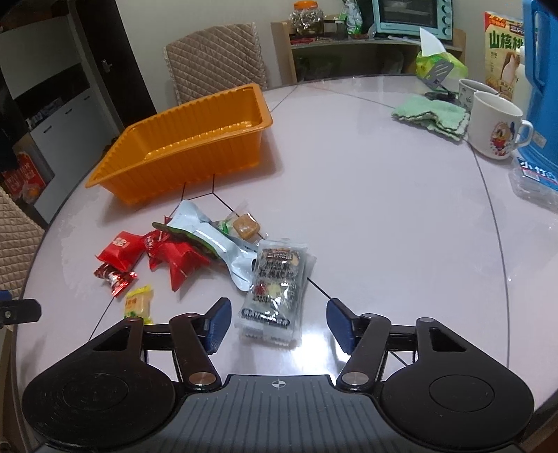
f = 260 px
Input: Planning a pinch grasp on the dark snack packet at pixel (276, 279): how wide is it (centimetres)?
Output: approximately 4.1 cm
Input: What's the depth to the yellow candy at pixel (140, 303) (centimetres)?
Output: approximately 21.9 cm
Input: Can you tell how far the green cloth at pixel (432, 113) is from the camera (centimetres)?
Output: approximately 32.2 cm
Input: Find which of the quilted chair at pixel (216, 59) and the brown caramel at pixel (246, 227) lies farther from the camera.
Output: the quilted chair
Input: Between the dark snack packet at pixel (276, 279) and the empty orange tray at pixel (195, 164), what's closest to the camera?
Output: the dark snack packet
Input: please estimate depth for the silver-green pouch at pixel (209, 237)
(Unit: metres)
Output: approximately 0.226 m
